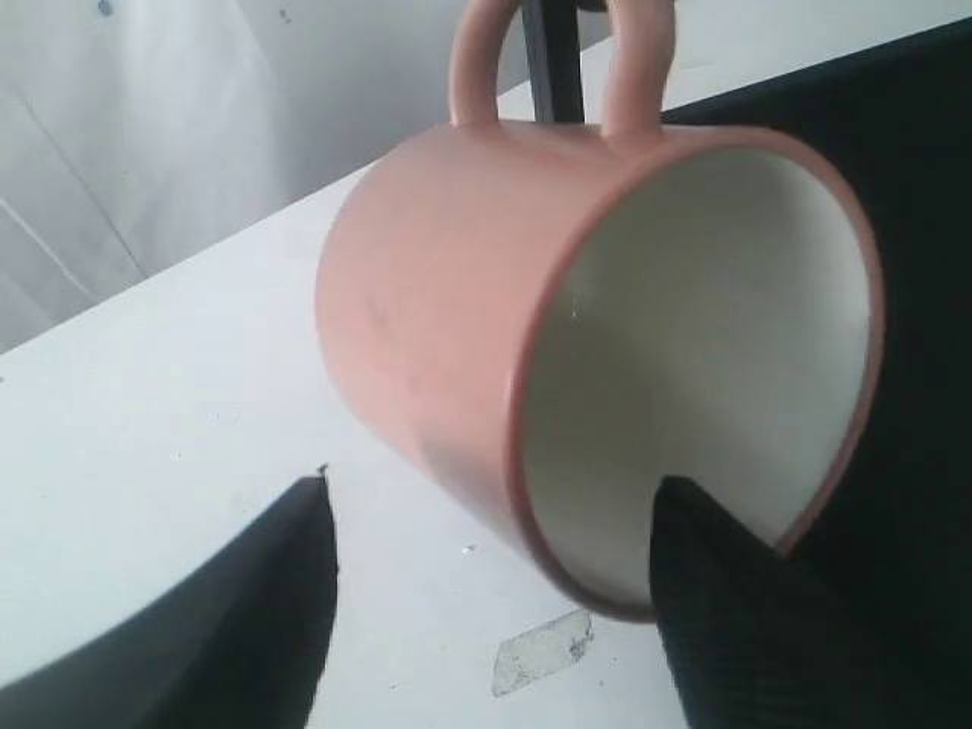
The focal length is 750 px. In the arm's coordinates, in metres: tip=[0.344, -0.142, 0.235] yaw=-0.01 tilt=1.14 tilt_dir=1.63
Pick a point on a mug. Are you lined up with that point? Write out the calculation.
Mug: pixel (442, 321)
Where the gripper would land if lowered straight down: (494, 530)
Gap right in the picture ≈ -0.004 m
Gap up in the picture ≈ 0.021 m
Picture right, in the arm's axes = (cos(yaw), sin(yaw)) = (cos(-0.01), sin(-0.01)) = (1.000, -0.010)
Picture up, in the arm's axes = (-sin(yaw), cos(yaw)) = (0.010, 1.000)
Move = gap right × picture right + gap up × picture up = -0.004 × (1.000, -0.010) + 0.021 × (0.010, 1.000) = (-0.004, 0.021) m
Target = tip + move = (0.344, -0.142) + (-0.004, 0.021) = (0.340, -0.121) m
Length of the move = √((-0.004)² + 0.021²) = 0.021 m
Lined up (within 0.02 m)? 0.021 ≥ 0.02, so no
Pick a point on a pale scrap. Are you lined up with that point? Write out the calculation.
Pale scrap: pixel (541, 652)
Where the gripper would land if lowered straight down: (494, 530)
Gap right in the picture ≈ -0.011 m (measured in the arm's xy plane; from this camera angle, the point appears right of the landing spot)
Gap up in the picture ≈ 0.069 m (measured in the arm's xy plane; from this camera angle, the point appears below the landing spot)
Picture right, in the arm's axes = (cos(yaw), sin(yaw)) = (cos(-0.01), sin(-0.01)) = (1.000, -0.010)
Picture up, in the arm's axes = (-sin(yaw), cos(yaw)) = (0.010, 1.000)
Move = gap right × picture right + gap up × picture up = -0.011 × (1.000, -0.010) + 0.069 × (0.010, 1.000) = (-0.010, 0.069) m
Target = tip + move = (0.344, -0.142) + (-0.010, 0.069) = (0.334, -0.073) m
Length of the move = √((-0.010)² + 0.069²) = 0.070 m
Lined up (within 0.02 m)? 0.070 ≥ 0.02, so no
